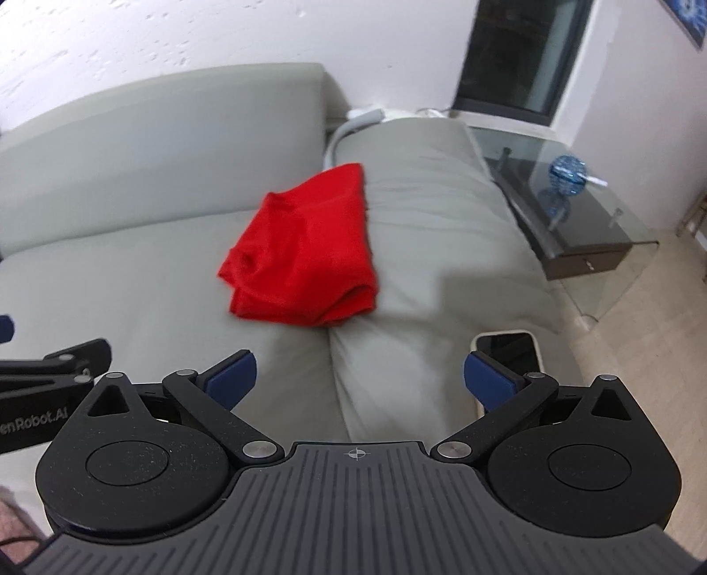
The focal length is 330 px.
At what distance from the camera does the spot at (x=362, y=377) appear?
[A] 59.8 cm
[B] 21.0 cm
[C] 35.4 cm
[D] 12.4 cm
[C] 35.4 cm
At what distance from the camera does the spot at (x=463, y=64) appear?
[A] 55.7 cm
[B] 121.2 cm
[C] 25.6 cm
[A] 55.7 cm
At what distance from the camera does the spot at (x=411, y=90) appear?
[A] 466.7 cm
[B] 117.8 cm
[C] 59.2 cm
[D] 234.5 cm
[C] 59.2 cm
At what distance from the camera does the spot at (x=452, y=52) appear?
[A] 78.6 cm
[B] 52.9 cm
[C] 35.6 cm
[B] 52.9 cm
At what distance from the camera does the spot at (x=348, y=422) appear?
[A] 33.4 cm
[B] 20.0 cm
[A] 33.4 cm
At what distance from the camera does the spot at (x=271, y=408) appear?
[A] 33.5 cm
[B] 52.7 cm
[A] 33.5 cm
